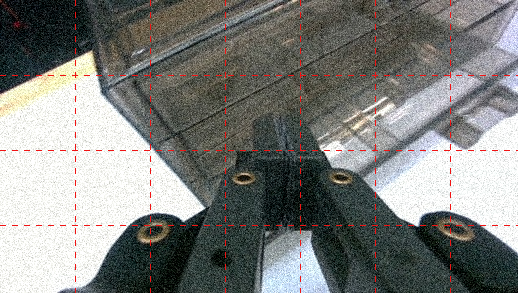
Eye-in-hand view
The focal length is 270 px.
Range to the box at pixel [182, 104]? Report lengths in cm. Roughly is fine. around 10 cm
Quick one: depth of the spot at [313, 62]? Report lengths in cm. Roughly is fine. around 12 cm
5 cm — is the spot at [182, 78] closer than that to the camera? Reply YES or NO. NO
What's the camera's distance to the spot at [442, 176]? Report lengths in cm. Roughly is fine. around 14 cm
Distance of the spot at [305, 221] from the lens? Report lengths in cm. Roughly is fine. around 9 cm
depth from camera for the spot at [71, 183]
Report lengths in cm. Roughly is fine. around 19 cm
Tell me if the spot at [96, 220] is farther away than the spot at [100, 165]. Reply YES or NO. NO
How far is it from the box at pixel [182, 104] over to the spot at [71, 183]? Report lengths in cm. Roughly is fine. around 15 cm
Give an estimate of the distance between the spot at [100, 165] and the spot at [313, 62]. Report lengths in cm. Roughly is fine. around 17 cm
